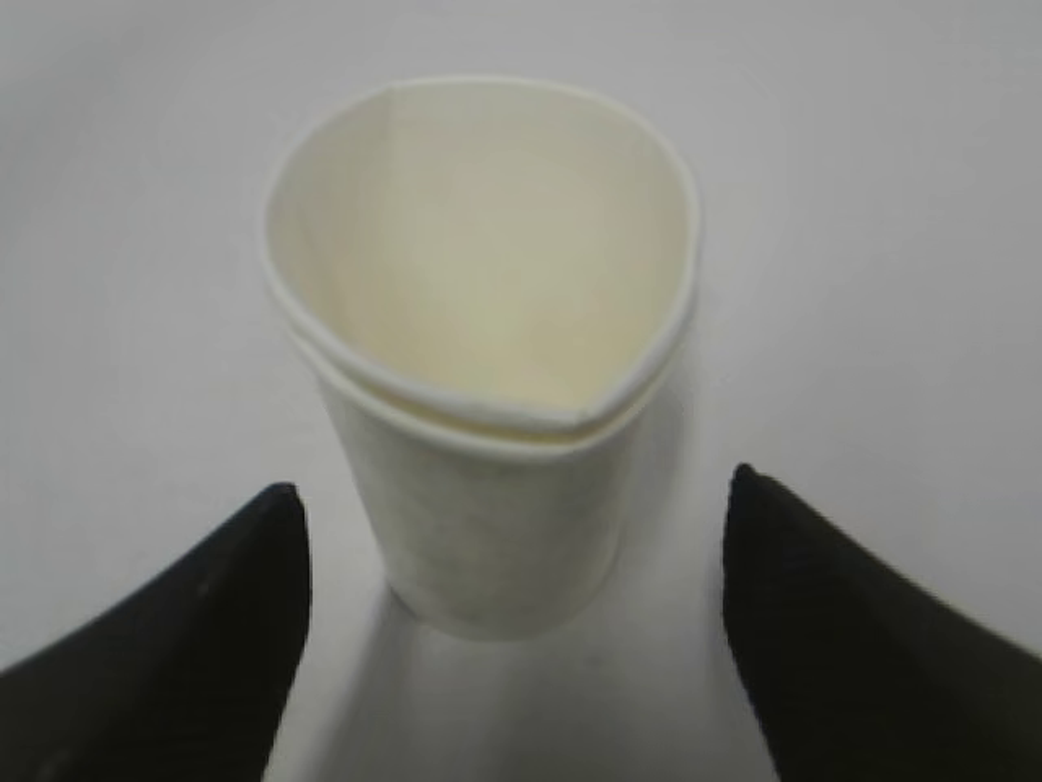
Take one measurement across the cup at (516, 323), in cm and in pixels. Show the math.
True size ≈ 10.1 cm
Edges: (416, 80), (613, 557)
Apparent size = √((613 − 416)² + (557 − 80)²) = 516 px
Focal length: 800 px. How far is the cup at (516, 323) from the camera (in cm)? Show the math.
Distance from the camera = focal length × true size ÷ apparent size = 800 × 10.1 ÷ 516 = 15.7 cm
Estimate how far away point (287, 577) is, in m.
0.112
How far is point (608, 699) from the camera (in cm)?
15.6
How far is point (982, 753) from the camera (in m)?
0.065
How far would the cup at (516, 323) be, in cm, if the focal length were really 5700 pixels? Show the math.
Distance from the camera = focal length × true size ÷ apparent size = 5700 × 10.1 ÷ 516 = 111.6 cm
